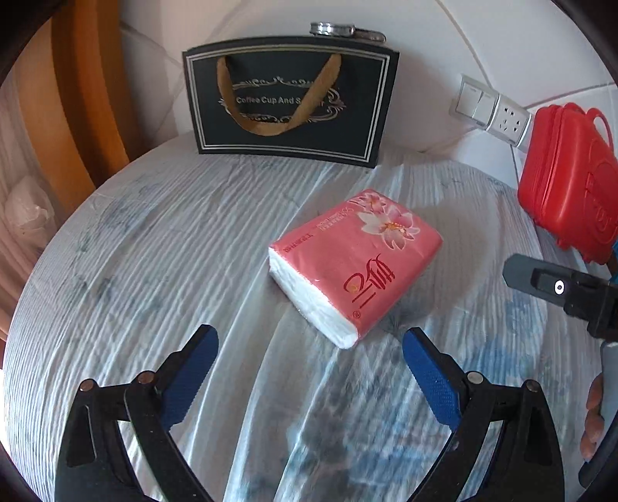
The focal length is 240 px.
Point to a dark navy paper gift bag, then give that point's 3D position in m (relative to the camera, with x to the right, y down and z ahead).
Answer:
(290, 100), at (-0.023, -0.202, 0.249)

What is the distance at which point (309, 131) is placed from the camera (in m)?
0.284

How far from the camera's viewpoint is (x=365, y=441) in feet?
0.418

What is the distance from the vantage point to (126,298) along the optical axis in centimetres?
17.9

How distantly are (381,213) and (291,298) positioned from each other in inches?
3.96

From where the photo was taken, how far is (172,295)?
186 millimetres

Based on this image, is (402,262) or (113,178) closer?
(402,262)

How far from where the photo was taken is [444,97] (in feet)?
0.913

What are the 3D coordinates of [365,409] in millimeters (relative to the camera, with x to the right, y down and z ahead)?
(41, 106, 142)

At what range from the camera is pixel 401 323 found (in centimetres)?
18.3

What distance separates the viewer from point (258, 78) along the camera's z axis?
0.226 metres

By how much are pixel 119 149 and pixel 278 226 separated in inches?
16.29

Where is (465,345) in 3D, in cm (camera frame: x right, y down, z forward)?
(14.2, 7.6, 17.0)

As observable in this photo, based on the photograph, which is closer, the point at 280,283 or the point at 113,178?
the point at 280,283

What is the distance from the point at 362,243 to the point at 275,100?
0.739 feet

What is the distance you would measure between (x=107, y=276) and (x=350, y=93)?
0.351 metres

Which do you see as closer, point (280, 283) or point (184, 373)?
point (184, 373)

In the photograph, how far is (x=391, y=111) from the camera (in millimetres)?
330
